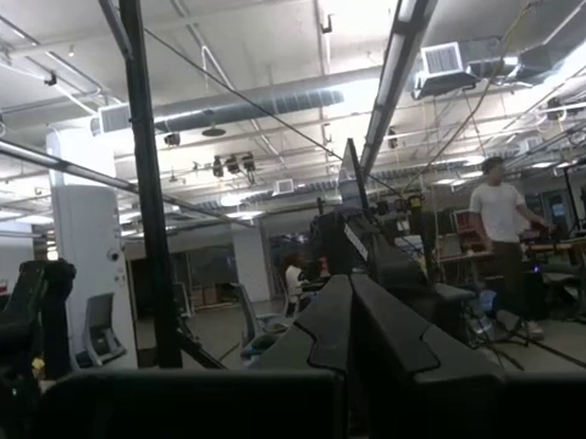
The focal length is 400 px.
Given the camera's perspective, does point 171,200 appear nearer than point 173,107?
No

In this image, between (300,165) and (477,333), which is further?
(300,165)

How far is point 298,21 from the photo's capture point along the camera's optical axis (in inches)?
116.59

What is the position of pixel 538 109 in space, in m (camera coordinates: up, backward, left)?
(1.318, -4.566, -2.935)

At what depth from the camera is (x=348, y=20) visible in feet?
9.773

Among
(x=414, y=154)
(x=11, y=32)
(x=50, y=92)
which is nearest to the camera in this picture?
(x=11, y=32)

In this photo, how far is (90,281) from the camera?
3531 millimetres

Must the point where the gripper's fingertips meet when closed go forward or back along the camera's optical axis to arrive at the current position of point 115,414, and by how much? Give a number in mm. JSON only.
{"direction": "back", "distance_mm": 72}

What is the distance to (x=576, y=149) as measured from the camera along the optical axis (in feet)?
14.872

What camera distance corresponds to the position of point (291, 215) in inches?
188.48

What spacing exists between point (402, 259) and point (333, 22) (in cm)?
284.9

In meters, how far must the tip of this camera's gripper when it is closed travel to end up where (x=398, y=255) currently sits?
0.516

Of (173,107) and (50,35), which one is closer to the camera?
(50,35)

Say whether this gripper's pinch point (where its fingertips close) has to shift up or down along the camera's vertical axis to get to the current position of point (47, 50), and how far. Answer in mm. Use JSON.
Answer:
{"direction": "up", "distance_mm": 1214}

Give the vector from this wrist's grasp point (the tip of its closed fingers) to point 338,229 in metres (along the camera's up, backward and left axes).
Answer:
(0.000, -0.633, -0.071)

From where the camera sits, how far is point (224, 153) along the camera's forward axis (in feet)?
16.028

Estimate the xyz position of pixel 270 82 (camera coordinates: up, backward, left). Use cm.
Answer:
(125.4, -363.5, 20.2)

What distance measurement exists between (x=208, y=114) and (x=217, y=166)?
1522 millimetres

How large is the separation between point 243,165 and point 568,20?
349.5 centimetres

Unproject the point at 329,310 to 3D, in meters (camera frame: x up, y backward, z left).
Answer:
(-0.019, -0.081, -0.007)

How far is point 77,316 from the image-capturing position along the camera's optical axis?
344.3cm

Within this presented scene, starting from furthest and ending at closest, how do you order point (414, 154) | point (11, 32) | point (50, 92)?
point (414, 154) → point (50, 92) → point (11, 32)

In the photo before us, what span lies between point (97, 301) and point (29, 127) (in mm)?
1701

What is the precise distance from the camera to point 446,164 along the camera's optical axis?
4722mm

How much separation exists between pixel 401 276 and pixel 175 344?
45.9 cm

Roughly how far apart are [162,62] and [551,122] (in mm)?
4397

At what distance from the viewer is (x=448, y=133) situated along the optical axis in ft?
15.559
